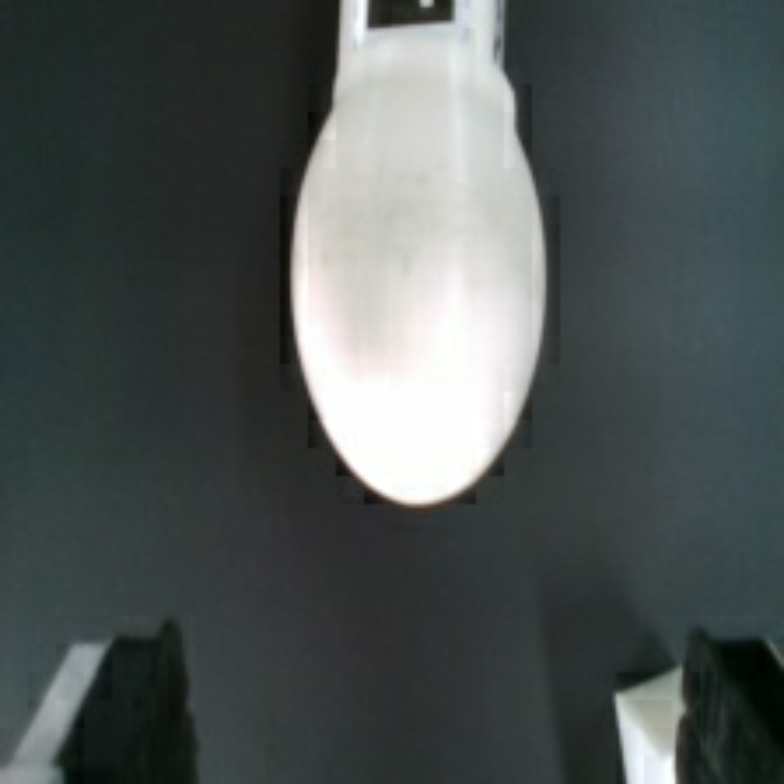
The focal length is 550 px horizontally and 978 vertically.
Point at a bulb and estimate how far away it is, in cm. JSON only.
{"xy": [421, 281], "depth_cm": 10.8}
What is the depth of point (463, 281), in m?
0.109
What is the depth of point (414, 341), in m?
0.111
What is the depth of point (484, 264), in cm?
11.0
